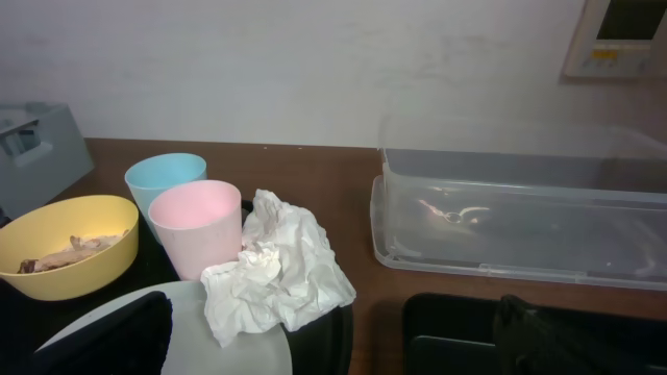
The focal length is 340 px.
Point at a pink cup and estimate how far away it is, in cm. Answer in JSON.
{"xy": [195, 209], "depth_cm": 32.7}
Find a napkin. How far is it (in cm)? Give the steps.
Location: (286, 284)
Opposite edges: (207, 294), (326, 235)
Size in pixels = sqrt((326 - 207)^2 + (294 - 235)^2) = 133 px
True size ≈ 10.8 cm
Distance from the camera = focal length * true size / size in pixels = 340 * 10.8 / 133 = 27.6 cm
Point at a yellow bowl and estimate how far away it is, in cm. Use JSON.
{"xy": [94, 215], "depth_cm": 36.6}
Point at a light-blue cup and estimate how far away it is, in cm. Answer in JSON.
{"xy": [170, 170], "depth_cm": 37.4}
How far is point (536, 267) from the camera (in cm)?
34.3
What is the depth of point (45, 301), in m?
0.30
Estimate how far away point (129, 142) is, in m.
0.63
